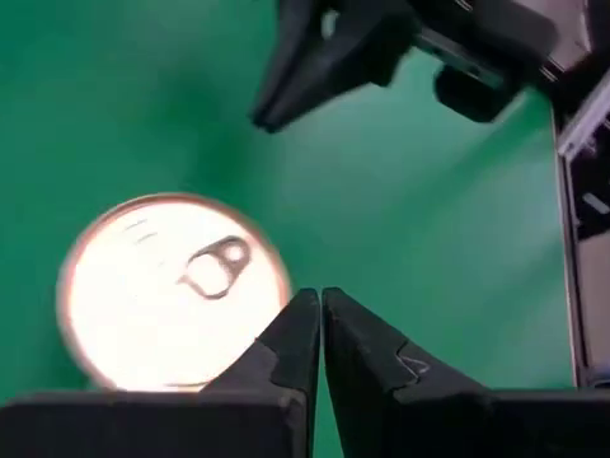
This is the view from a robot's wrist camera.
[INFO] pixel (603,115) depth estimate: 0.499 metres
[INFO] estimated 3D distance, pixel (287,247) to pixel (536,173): 0.326 metres
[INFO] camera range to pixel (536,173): 0.436 metres
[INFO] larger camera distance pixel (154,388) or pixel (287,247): Pixel (287,247)
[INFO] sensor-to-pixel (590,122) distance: 0.501 metres
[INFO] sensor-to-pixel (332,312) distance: 0.089 metres
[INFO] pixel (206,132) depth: 0.245 metres
